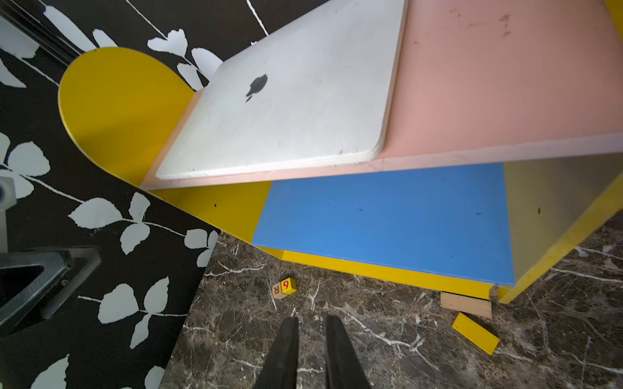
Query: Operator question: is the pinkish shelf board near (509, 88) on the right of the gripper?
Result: yes
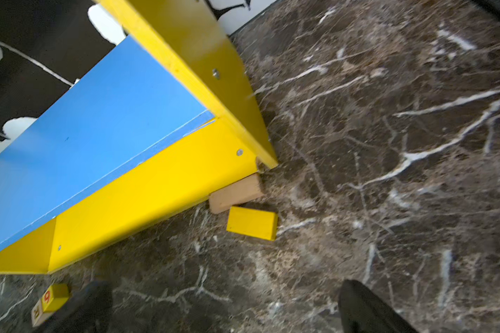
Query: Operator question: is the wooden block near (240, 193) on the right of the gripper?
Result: yes
